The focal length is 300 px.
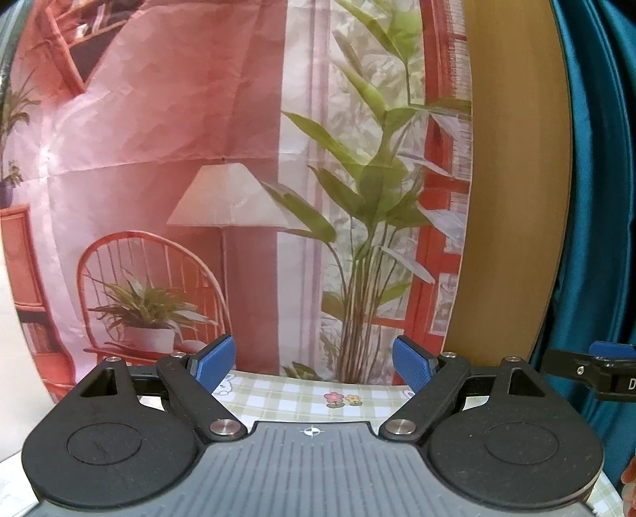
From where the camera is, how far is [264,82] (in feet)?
1.539

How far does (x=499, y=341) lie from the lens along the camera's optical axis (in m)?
0.663

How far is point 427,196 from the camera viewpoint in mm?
550

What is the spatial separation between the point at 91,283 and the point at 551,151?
117.8 cm

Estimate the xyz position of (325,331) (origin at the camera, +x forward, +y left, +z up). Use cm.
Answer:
(66.4, -3.2, -14.3)

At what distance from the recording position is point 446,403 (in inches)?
2.68

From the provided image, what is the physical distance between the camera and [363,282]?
0.613 metres

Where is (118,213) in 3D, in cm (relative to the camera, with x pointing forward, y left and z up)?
(53.4, 41.2, 11.7)

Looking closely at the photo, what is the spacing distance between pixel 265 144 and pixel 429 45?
402 mm

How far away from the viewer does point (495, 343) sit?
666 mm

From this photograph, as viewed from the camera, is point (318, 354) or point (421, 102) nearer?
point (421, 102)

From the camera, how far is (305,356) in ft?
2.279

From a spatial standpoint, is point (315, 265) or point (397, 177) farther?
point (315, 265)

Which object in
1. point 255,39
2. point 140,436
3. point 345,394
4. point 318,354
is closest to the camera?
point 140,436

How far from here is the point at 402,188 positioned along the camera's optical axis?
21.41 inches

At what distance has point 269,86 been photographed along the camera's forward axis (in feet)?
1.549

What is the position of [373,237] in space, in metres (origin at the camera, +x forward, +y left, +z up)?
(0.579, -0.123, 0.061)

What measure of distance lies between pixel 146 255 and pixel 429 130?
25.24 inches

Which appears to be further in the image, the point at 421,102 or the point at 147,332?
the point at 147,332

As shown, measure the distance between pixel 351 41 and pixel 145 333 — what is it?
0.815m

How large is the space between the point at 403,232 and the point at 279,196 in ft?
0.833

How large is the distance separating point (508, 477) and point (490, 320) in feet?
2.471

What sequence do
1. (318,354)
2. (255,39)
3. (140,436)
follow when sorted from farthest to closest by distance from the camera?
(318,354) > (255,39) > (140,436)
